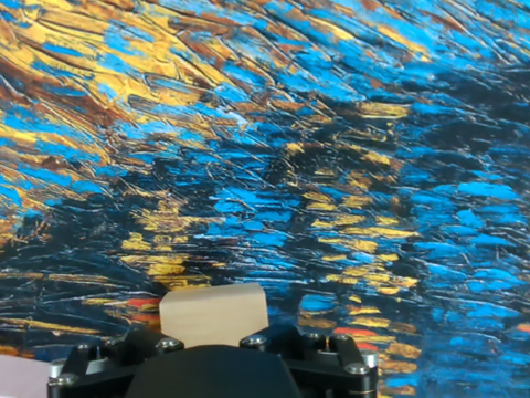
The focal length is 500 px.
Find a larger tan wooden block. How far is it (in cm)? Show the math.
Location: (212, 315)
Endpoints: (162, 322), (266, 311)
Size in the image = √((266 - 162)² + (322 - 311)²) = 105 px
Actual size ≈ 5.9 cm
Distance from the camera = focal length × actual size / size in the image = 500 × 5.9 / 105 = 28.1 cm
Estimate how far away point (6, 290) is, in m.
0.336
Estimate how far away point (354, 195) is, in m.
0.336
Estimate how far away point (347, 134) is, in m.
0.338
